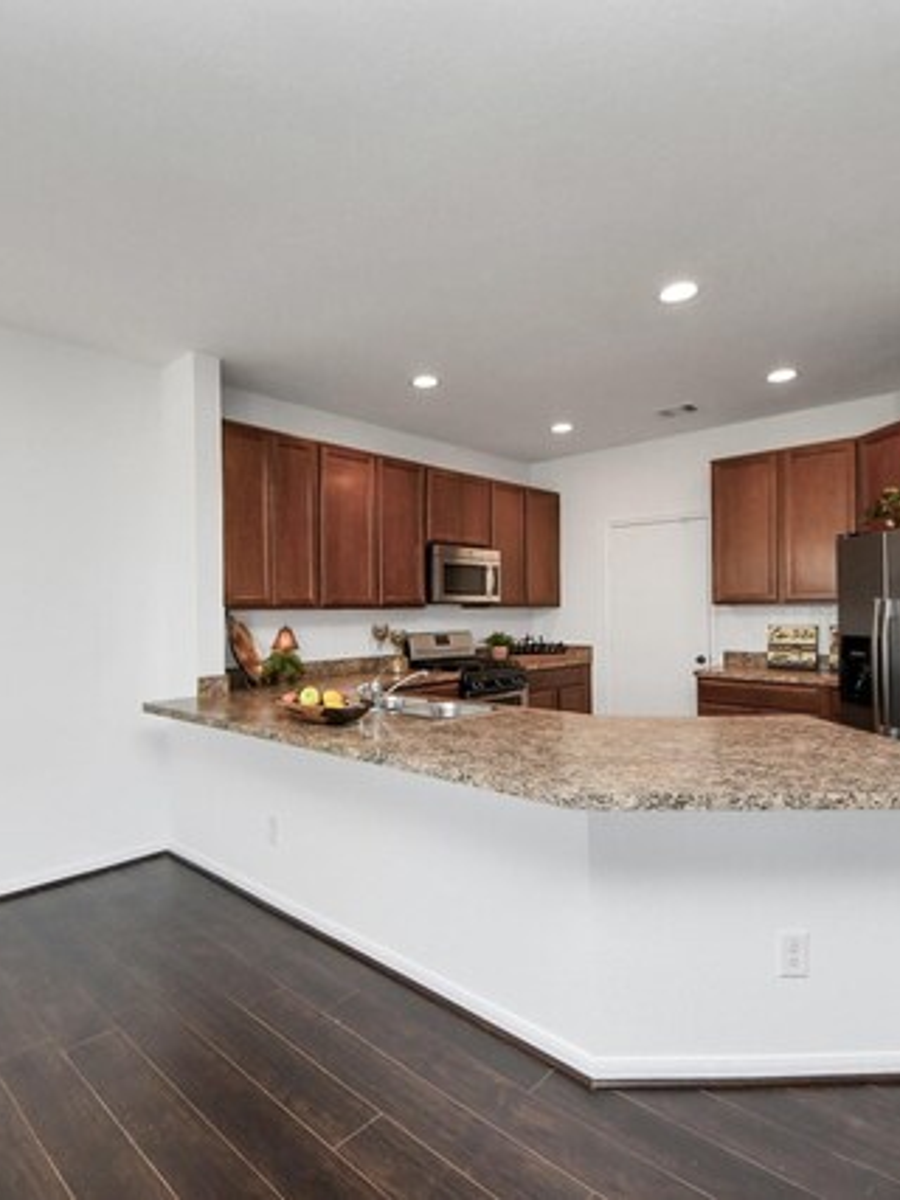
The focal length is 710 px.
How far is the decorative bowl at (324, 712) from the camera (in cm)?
266.6
